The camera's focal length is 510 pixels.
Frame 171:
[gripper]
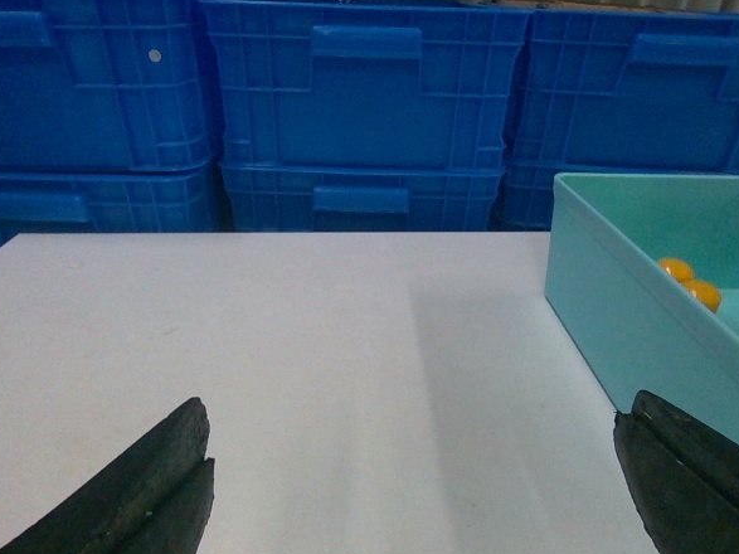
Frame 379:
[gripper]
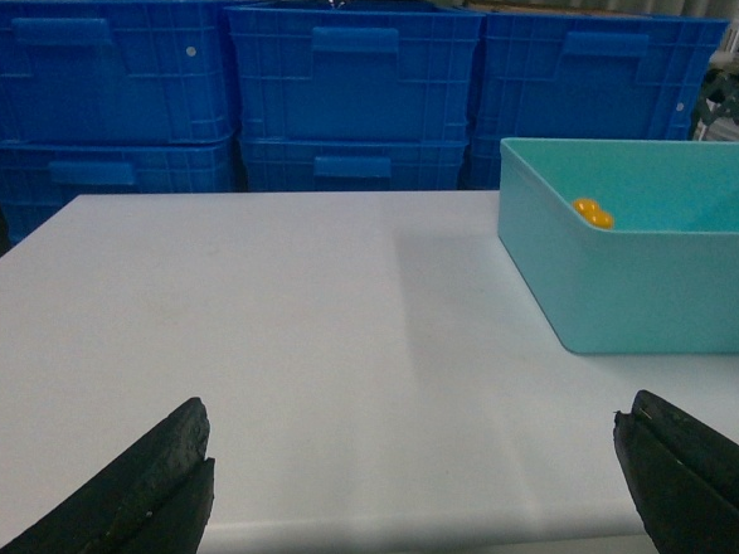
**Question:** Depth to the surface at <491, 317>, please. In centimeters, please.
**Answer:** 40.9 cm

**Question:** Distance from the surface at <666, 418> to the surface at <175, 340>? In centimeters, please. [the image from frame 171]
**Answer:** 33.8 cm

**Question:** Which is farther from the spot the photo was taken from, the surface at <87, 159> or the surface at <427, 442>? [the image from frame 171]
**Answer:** the surface at <87, 159>

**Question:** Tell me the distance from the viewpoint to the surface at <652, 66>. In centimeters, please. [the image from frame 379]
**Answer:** 66.2 cm

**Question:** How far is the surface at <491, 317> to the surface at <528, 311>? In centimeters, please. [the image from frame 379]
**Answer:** 3.3 cm

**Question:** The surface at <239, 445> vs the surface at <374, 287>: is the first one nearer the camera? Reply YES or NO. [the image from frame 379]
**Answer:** YES

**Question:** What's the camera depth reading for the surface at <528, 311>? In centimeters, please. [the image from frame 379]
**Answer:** 41.8 cm

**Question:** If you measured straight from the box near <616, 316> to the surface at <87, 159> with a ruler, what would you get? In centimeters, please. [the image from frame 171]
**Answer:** 48.3 cm

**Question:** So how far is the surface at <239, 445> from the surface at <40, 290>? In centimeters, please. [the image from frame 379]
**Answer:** 27.1 cm

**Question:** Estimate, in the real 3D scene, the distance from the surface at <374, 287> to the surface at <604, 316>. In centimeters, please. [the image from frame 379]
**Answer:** 19.0 cm

